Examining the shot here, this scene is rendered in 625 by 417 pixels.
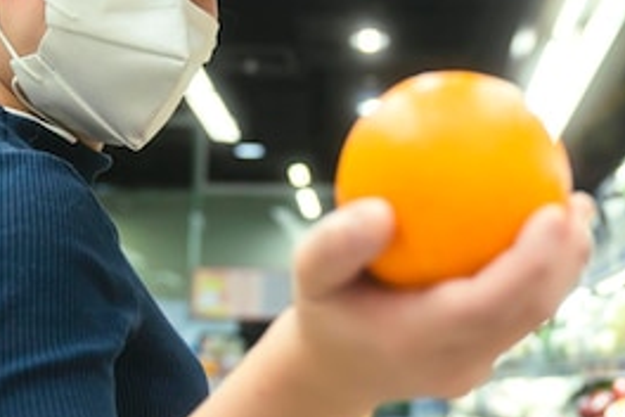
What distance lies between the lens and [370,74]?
1062cm

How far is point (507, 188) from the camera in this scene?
0.54m

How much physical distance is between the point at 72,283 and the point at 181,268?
12.9 meters

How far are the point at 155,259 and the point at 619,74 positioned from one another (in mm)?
10435

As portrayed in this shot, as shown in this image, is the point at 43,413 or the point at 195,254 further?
the point at 195,254

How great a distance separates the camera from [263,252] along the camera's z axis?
1383cm

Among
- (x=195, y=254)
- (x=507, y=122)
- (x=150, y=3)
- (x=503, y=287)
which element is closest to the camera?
(x=503, y=287)

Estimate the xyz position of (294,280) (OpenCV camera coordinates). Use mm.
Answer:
(-8, 34, 500)

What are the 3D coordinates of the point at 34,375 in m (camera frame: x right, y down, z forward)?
(-0.16, 0.09, 0.61)

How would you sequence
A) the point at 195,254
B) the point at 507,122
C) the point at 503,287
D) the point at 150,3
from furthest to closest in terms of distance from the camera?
the point at 195,254, the point at 150,3, the point at 507,122, the point at 503,287

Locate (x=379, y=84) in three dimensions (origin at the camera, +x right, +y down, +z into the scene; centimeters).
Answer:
(70, -128, 1085)

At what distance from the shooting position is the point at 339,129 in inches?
493

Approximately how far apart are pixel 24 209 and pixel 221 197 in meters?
13.4

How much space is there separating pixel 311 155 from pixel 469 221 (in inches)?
513

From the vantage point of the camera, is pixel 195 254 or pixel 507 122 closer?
pixel 507 122

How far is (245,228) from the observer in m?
13.9

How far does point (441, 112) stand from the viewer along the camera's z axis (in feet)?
1.86

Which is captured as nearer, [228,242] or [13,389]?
[13,389]

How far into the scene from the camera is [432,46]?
31.9 ft

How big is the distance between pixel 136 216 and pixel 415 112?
1316 centimetres

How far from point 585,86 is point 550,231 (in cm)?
315

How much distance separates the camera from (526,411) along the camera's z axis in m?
4.67

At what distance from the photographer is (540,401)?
4419 millimetres
